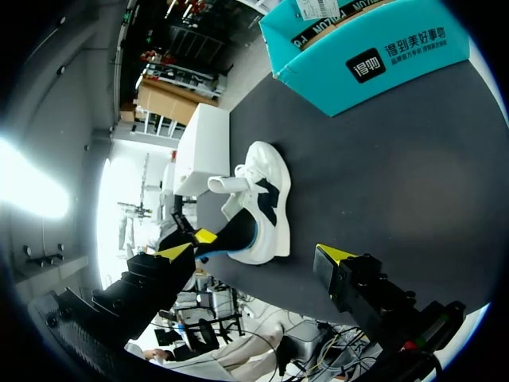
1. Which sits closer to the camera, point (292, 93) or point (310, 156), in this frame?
Point (310, 156).
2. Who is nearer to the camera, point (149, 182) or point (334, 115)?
Point (334, 115).
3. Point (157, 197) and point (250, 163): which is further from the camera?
Point (157, 197).
